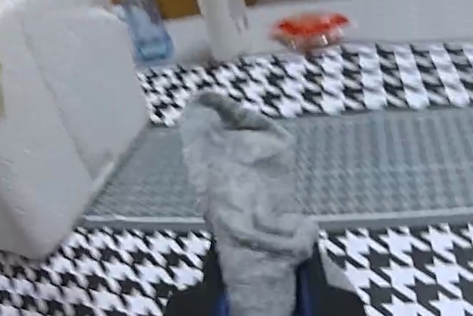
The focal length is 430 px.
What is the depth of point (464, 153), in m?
0.28
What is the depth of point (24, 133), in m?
0.23
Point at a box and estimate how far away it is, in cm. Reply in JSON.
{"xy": [51, 100], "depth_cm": 26.0}
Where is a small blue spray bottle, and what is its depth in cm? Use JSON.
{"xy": [139, 15], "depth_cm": 48.2}
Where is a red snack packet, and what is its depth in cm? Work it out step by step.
Pixel: (310, 30)
Edge pixels: (272, 34), (344, 30)
Apparent span = √((344 − 272)² + (34 − 30)²) = 72 px
Physical span ≈ 8.1 cm
Depth = focal length × physical span / apparent span = 430 × 8.1 / 72 = 48.4 cm
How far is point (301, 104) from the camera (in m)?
0.37
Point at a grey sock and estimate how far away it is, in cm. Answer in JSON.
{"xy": [255, 213], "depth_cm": 9.9}
